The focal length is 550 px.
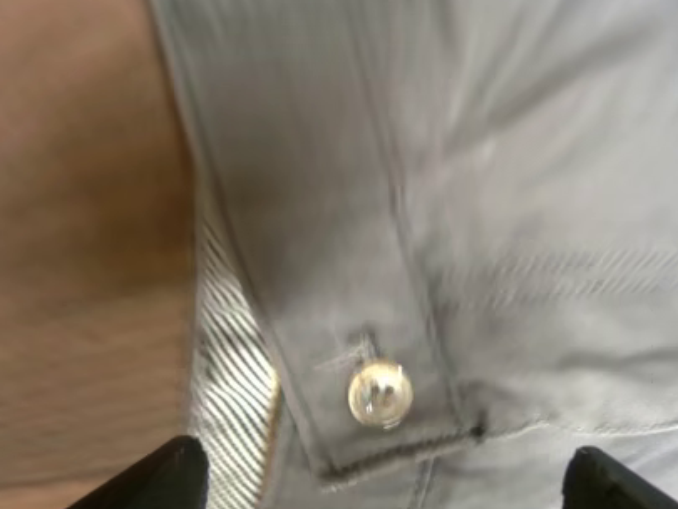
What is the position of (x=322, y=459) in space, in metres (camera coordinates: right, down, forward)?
(-0.004, 0.054, 0.143)

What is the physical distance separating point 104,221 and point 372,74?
0.069 meters

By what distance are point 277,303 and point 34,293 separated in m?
0.055

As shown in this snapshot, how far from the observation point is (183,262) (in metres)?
0.131

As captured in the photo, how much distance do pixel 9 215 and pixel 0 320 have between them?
0.081 feet

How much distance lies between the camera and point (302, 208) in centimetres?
13.0

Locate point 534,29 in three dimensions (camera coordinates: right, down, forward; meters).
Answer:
(0.046, -0.052, 0.124)

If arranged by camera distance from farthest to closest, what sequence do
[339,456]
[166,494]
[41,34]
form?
[339,456] > [41,34] > [166,494]

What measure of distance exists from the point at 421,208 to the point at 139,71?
69 mm

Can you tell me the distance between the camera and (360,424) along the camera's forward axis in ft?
0.464

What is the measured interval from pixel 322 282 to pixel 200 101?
0.049m

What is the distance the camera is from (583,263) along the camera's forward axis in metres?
0.136

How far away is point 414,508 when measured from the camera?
14.7cm

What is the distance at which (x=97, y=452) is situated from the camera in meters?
0.139

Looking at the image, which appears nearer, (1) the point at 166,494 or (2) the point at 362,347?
(1) the point at 166,494

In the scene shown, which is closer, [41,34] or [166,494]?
[166,494]

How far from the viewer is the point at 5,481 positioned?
13.9cm

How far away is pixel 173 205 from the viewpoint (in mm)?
128

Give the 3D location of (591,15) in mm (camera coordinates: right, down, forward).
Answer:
(60, -56, 124)

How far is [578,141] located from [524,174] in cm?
1.6

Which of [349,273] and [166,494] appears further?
[349,273]

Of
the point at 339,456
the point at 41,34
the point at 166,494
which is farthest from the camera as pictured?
the point at 339,456

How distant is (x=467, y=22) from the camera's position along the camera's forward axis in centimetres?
12.3
